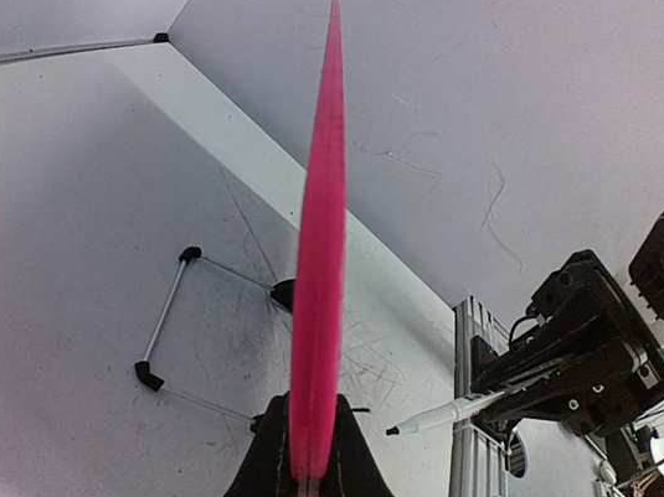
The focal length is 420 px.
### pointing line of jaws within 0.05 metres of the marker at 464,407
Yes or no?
No.

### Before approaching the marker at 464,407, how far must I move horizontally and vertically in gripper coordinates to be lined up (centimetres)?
Right: 6.7 centimetres, down: 6.7 centimetres.

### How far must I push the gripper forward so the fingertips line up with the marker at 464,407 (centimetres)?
Roughly 4.4 centimetres.

